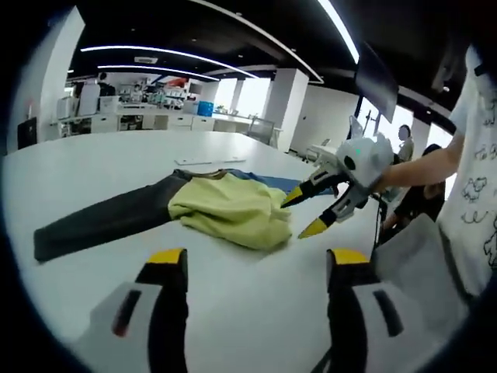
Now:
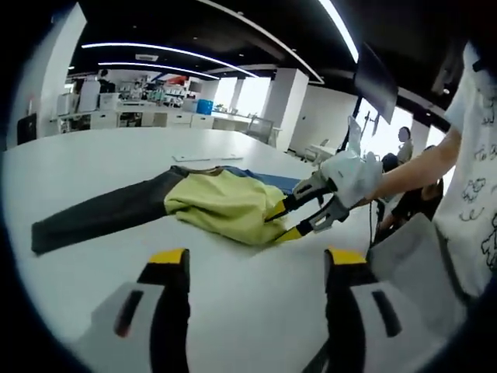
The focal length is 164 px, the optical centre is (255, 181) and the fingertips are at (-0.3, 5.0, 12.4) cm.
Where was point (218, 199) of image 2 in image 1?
[222, 203]
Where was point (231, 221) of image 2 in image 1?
[236, 226]
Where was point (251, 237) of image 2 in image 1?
[257, 241]
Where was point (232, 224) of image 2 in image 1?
[237, 229]
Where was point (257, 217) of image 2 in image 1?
[262, 221]
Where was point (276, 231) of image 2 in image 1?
[281, 234]
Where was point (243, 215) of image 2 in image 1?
[248, 220]
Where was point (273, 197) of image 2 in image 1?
[278, 200]
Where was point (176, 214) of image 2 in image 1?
[181, 220]
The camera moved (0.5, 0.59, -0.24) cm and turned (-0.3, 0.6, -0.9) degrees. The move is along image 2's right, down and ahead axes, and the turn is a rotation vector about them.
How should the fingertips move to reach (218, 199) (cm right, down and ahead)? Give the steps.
In image 1: (222, 203)
Lens distortion: small
Without the rotation = (222, 203) rotated by (0.3, -0.6, 0.9) degrees = (220, 202)
Parallax in y = 202 − 199 = 3 px, too small to triangulate
Depth by eye ≈ 32.3 cm
Right of the camera = (x − centre x) × depth / focal length = (218 − 255) × 32.3 / 164 = -7.3 cm
Down from the camera = (y − centre y) × depth / focal length = (199 − 181) × 32.3 / 164 = 3.5 cm
From the fingertips = (right, down, depth) − fingertips = (-7.3, 3.5, 32.3) − (-0.3, 5.0, 12.4) = (-7.0, -1.5, 19.9) cm
Between the fingers? no
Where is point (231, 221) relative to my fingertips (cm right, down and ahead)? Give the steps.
In image 1: (236, 226)
Lens distortion: small
Without the rotation = (236, 226) rotated by (0.3, -0.6, 0.9) degrees = (234, 225)
Parallax in y = 225 − 221 = 4 px, too small to triangulate
Depth by eye ≈ 26.7 cm
Right of the camera ≈ -4.0 cm
Down from the camera ≈ 6.7 cm
From the fingertips = (right, down, depth) − fingertips = (-4.0, 6.7, 26.7) − (-0.3, 5.0, 12.4) = (-3.7, 1.7, 14.3) cm
Between the fingers? no
